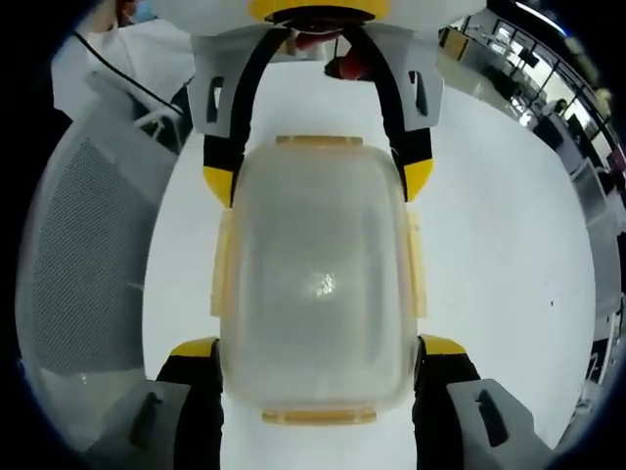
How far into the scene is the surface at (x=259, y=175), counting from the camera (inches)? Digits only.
4.6
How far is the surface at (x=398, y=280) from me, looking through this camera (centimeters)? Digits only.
10.4
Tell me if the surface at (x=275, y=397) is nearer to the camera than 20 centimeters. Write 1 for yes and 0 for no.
1
